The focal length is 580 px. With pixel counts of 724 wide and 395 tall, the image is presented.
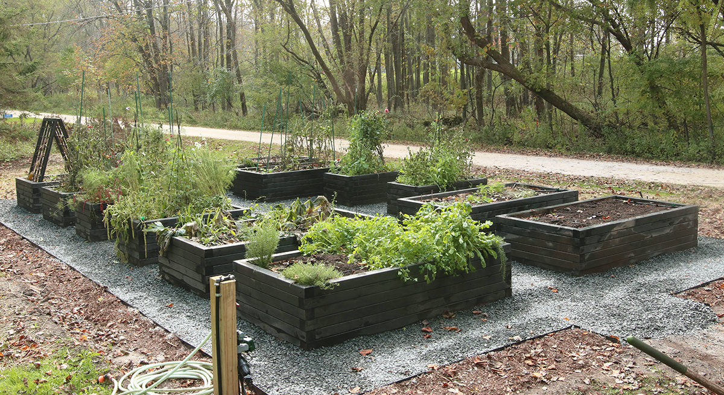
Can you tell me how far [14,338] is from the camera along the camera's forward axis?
4008 mm

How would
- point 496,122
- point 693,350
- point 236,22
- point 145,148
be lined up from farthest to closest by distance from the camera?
1. point 236,22
2. point 496,122
3. point 145,148
4. point 693,350

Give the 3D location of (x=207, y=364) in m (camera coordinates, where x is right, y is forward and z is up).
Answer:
(-0.90, 3.37, -0.97)

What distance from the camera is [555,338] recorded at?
3.81 m

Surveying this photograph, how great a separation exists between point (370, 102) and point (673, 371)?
938 inches

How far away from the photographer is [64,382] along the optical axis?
3.34 metres

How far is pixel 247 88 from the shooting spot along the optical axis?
25.7m

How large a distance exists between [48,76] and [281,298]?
43.9 meters

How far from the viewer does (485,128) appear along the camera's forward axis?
1614 cm

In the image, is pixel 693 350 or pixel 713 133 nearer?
pixel 693 350

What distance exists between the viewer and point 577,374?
330 cm

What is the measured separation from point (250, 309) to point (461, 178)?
4481mm

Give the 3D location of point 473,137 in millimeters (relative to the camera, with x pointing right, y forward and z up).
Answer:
(3028, 15758, 1625)

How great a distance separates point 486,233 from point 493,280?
176cm

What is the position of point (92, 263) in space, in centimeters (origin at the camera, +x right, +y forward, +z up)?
(-270, 579, -66)

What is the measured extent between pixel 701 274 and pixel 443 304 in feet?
8.62

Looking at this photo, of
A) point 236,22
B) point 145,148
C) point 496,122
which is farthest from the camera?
point 236,22

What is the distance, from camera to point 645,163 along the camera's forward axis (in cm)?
1179

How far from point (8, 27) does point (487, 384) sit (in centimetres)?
1685

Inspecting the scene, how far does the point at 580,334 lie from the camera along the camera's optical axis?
385cm

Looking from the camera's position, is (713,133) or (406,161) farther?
(713,133)

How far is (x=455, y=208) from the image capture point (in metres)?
4.41
